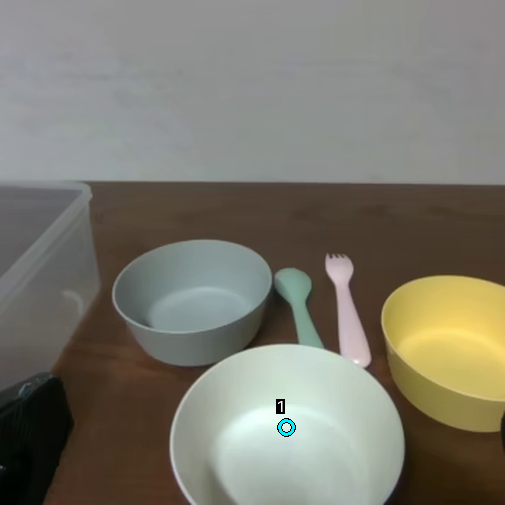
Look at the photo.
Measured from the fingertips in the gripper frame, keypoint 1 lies 0.004 m right, 0.148 m down and 0.142 m forward.
